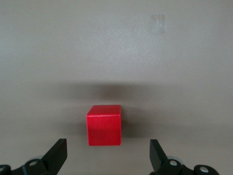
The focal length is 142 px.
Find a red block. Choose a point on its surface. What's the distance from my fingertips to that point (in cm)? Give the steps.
Where the fingertips would meet: at (108, 142), depth ≈ 16.4 cm
Red block: at (104, 125), depth ≈ 19.9 cm
Ahead = object depth - fingertip depth = 19.9 - 16.4 = 3.5 cm
Right of the fingertips ≈ -0.9 cm
Down from the fingertips ≈ -1.1 cm
Distance = √(ahead² + right² + down²) = √(3.5² + (-0.9)² + (-1.1)²) = 3.8 cm
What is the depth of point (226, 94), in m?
0.239
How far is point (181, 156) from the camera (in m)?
0.256
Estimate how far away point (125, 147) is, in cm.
25.5
